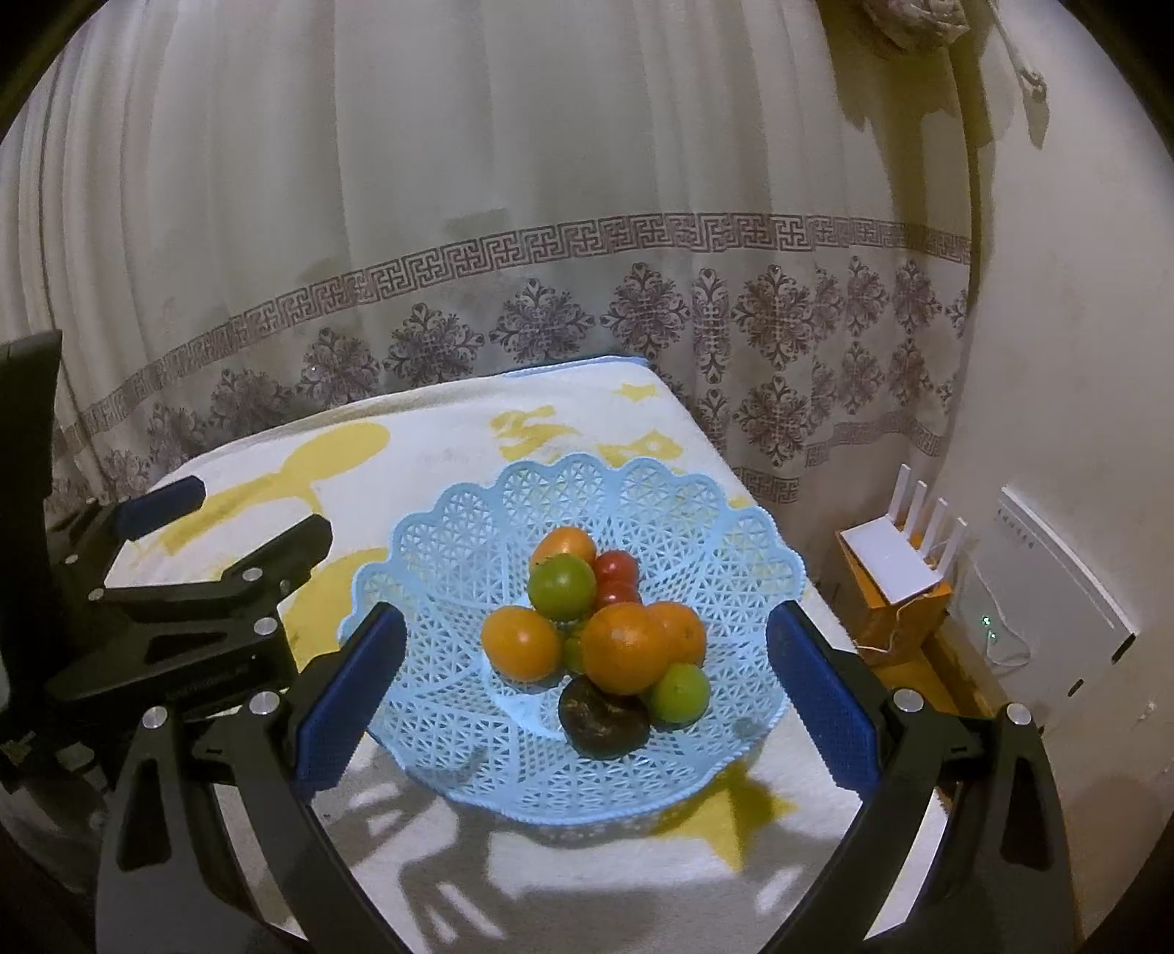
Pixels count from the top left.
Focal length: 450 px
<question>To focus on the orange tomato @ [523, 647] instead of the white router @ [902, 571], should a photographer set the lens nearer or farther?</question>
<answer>nearer</answer>
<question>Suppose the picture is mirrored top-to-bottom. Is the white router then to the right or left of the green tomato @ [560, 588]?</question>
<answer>right</answer>
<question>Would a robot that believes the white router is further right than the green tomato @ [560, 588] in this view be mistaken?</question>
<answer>no</answer>
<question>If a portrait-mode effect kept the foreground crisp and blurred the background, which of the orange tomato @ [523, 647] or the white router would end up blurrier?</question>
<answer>the white router</answer>
